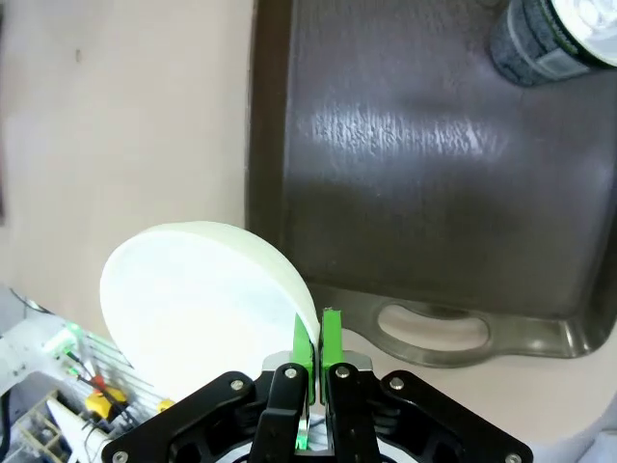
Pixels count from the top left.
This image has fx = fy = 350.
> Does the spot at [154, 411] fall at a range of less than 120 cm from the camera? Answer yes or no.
yes
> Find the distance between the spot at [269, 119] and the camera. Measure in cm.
23 cm
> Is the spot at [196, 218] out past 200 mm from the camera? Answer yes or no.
yes
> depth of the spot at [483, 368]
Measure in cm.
25 cm
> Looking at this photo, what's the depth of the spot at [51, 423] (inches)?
86 in
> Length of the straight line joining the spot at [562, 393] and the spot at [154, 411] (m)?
0.77 m
